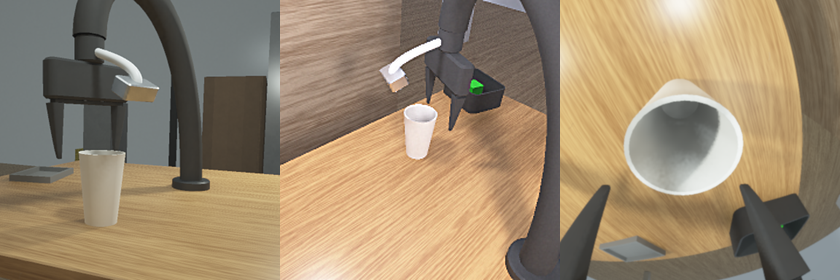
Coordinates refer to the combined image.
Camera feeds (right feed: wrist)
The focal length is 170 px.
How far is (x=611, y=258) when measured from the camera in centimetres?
42.3

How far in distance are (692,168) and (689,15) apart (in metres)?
0.152

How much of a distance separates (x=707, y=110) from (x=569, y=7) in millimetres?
203

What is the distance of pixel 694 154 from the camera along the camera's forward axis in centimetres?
14.6

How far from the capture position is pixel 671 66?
17.1 cm

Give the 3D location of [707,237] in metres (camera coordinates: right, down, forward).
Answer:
(0.025, 0.230, 0.362)

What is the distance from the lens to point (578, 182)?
0.781ft

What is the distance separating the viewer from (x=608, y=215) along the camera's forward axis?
0.289 m

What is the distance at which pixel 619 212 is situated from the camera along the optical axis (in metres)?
0.285

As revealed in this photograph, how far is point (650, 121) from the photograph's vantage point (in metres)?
0.143

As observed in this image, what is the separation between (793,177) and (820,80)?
484 mm

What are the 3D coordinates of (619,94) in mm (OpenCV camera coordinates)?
(-93, -53, 177)

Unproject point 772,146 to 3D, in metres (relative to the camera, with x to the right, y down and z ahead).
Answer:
(0.111, 0.011, 0.245)

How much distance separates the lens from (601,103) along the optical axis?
178mm

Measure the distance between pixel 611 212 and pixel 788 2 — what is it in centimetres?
86.1

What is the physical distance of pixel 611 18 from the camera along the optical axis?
0.132m

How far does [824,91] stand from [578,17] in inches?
29.92
